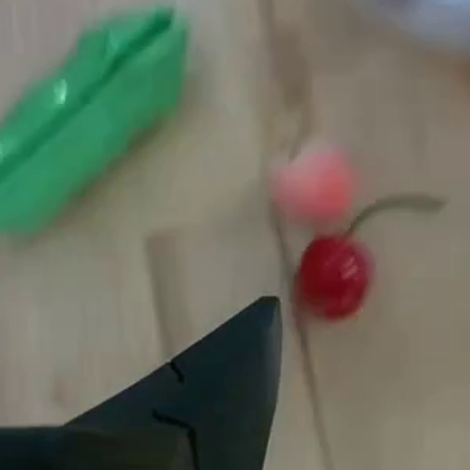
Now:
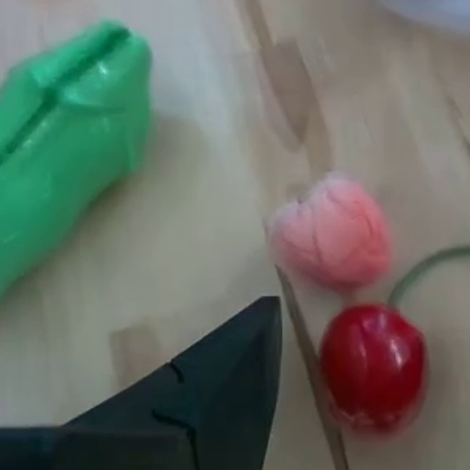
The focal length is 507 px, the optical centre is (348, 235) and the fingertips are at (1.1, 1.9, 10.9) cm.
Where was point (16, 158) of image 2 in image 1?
[90, 107]
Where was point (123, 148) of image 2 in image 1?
[162, 103]
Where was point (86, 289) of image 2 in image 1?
[126, 202]
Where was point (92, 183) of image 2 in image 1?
[138, 127]
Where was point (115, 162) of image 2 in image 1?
[156, 112]
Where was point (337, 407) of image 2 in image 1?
[304, 300]
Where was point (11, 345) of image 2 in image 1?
[70, 240]
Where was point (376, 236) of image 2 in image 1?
[342, 189]
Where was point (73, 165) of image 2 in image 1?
[128, 113]
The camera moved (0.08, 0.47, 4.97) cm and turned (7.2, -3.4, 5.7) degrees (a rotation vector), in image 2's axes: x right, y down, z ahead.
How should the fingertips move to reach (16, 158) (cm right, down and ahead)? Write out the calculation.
Match in image 1: (90, 107)
Lens distortion: small
Without the rotation = (90, 107) rotated by (-7.2, 3.4, -5.7) degrees = (124, 199)
Disparity in x = 124 - 16 = 108 px
Pixels from centre = 124 - 348 = -224 px
Depth = (focal length · move right - pixels from centre · move ahead) / disparity = (507 · 0.08 - (-224) · 4.97) / 108 = (40.56 - (-1113.28)) / 108 = 1153.84 / 108 = 10.7 cm
Right of the camera = (x - centre x) · depth / focal length = (16 - 348) · 10.7 / 507 = -7.0 cm
Down from the camera = (y - centre y) · depth / focal length = (158 - 235) · 10.7 / 507 = -1.6 cm
Offset = (right, down, depth) - fingertips = (-7.0, -1.6, 10.7) - (1.1, 1.9, 10.9) = (-8.1, -3.5, -0.2) cm
Between the fingers? no
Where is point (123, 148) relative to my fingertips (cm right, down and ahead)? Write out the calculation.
Match in image 1: (162, 103)
Lens distortion: small
Without the rotation = (162, 103) rotated by (-7.2, 3.4, -5.7) degrees = (191, 188)
Disparity in x = 191 - 123 = 68 px
Pixels from centre = 191 - 348 = -157 px
Depth = (focal length · move right - pixels from centre · move ahead) / disparity = (507 · 0.08 - (-157) · 4.97) / 68 = (40.56 - (-780.29)) / 68 = 820.85 / 68 = 12.1 cm
Right of the camera = (x - centre x) · depth / focal length = (123 - 348) · 12.1 / 507 = -5.4 cm
Down from the camera = (y - centre y) · depth / focal length = (148 - 235) · 12.1 / 507 = -2.1 cm
Offset = (right, down, depth) - fingertips = (-5.4, -2.1, 12.1) - (1.1, 1.9, 10.9) = (-6.5, -4.0, 1.2) cm
Between the fingers? no
